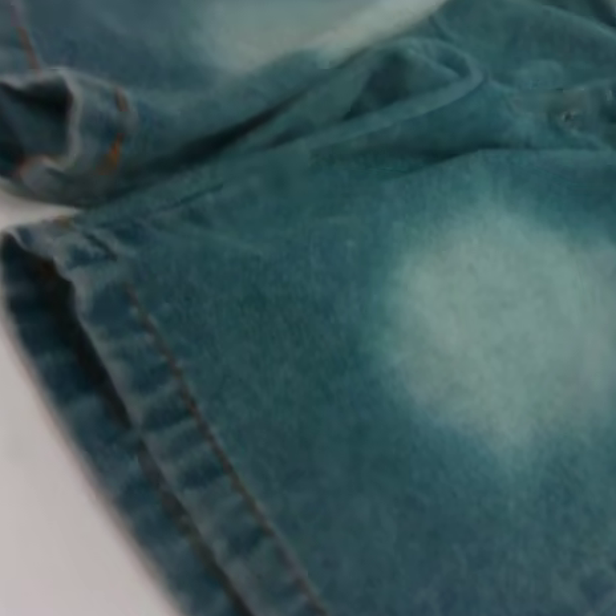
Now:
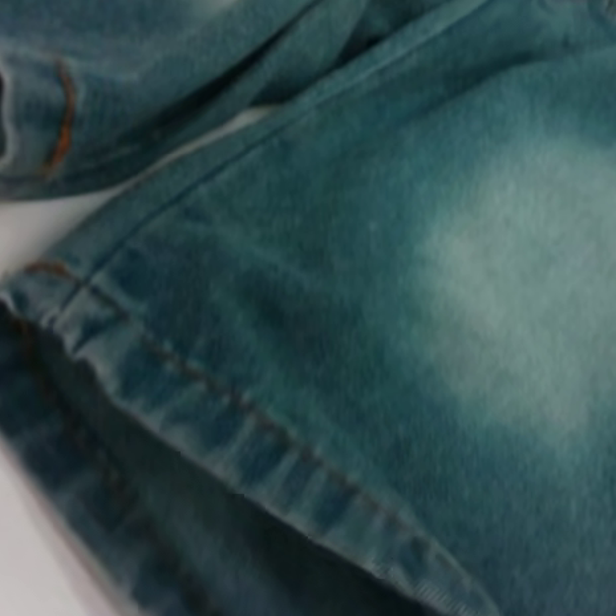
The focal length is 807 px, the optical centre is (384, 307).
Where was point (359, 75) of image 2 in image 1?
[350, 136]
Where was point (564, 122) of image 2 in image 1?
[523, 201]
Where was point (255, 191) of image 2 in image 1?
[257, 210]
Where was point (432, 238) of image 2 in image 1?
[402, 270]
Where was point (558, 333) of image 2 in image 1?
[507, 364]
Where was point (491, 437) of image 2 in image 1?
[442, 435]
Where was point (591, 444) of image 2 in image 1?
[530, 456]
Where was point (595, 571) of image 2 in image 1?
[527, 559]
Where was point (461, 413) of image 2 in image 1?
[417, 411]
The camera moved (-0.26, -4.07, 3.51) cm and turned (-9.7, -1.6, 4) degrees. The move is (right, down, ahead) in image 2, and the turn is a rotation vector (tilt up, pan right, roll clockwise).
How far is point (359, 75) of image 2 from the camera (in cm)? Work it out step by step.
Same point in image 1: (350, 136)
Lens distortion: small
With the camera's turn undone = (350, 136) rotated by (9.7, 1.6, -4) degrees = (354, -11)
Parallax in y = -11 - 75 = -86 px
Pixels from centre = -11 - 307 = -318 px
Depth = (focal length * move down - pixels from centre * move ahead) / parallax = (807 * (-4.07) - (-318) * 3.51) / (-86) = (-3284.49 - (-1116.18)) / (-86) = -2168.31 / (-86) = 25.2 cm
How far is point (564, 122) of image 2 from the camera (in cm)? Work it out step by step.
Same point in image 1: (523, 201)
Lens distortion: small
With the camera's turn undone = (523, 201) rotated by (9.7, 1.6, -4) degrees = (539, 46)
Parallax in y = 46 - 122 = -76 px
Pixels from centre = 46 - 307 = -261 px
Depth = (focal length * move down - pixels from centre * move ahead) / parallax = (807 * (-4.07) - (-261) * 3.51) / (-76) = (-3284.49 - (-916.11)) / (-76) = -2368.38 / (-76) = 31.2 cm
